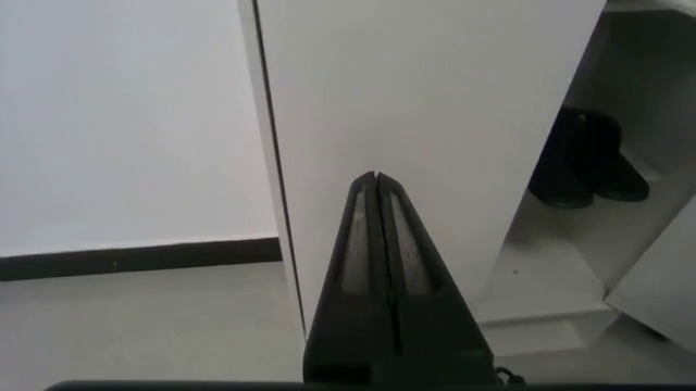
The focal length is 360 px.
Query: 53 cm — is pixel 37,217 closer than that to the camera?
Result: No
Query: I want the one farther from the camera, pixel 604,367 or pixel 172,93. Answer in a sentence.
Result: Between pixel 604,367 and pixel 172,93, the greater distance from the camera belongs to pixel 604,367.
Query: which is nearer, pixel 661,315 or pixel 492,153
Answer in a sentence.
Result: Out of pixel 661,315 and pixel 492,153, closest to the camera is pixel 492,153.
